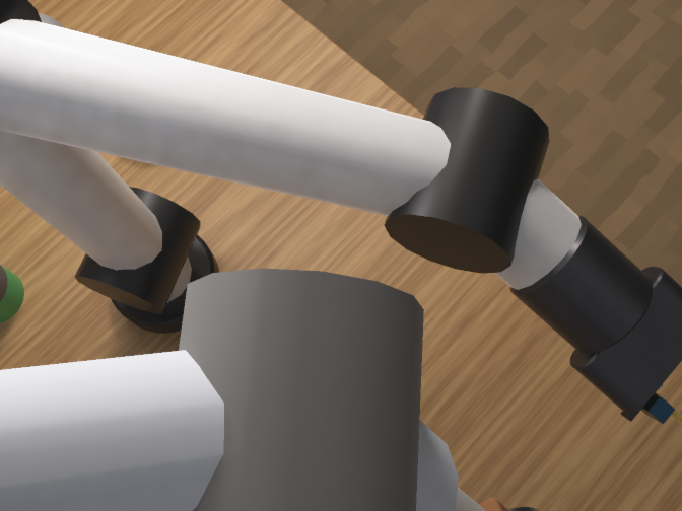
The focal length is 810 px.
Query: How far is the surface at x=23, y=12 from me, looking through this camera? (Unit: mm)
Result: The camera is 448 millimeters from the surface at x=23, y=12.
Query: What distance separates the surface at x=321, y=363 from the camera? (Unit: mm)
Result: That's 264 millimeters.
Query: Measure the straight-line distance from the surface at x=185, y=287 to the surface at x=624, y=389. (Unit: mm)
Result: Approximately 442 millimeters.
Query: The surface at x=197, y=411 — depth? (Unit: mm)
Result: Depth: 262 millimeters.
